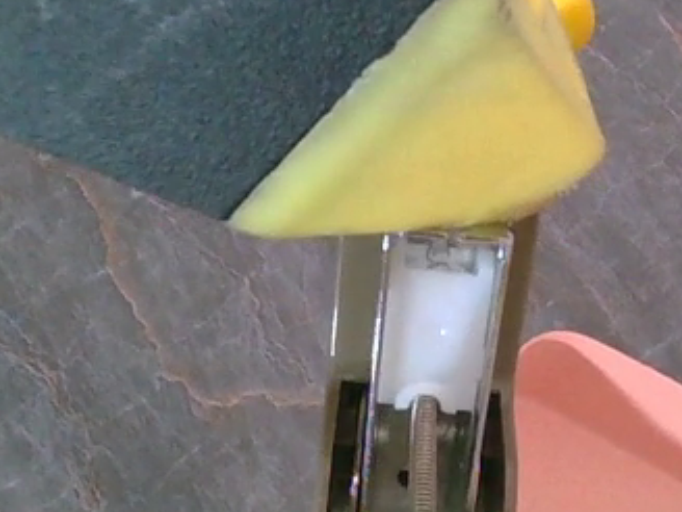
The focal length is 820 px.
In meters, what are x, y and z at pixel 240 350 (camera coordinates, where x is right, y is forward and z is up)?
(-0.033, 0.273, -0.032)

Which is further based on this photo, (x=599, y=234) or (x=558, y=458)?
(x=599, y=234)

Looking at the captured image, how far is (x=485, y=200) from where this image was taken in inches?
3.22

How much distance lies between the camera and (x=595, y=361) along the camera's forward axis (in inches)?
9.95

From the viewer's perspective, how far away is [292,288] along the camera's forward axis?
0.288 metres

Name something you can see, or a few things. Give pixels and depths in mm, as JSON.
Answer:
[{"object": "stapler", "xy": [414, 415], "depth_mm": 84}]

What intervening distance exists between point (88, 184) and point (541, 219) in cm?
16.9

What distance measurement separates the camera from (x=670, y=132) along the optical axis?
0.357 meters

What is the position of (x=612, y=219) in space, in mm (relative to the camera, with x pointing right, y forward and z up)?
(112, 328, 15)

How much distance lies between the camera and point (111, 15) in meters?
0.070

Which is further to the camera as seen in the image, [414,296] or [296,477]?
[296,477]

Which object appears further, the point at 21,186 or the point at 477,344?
the point at 21,186

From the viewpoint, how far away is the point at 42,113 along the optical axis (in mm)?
78

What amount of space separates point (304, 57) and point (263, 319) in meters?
0.217

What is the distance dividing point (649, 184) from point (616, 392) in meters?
0.119

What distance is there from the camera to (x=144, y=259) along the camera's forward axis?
28.3cm

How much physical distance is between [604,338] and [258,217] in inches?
9.85

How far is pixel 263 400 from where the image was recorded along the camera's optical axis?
0.875ft
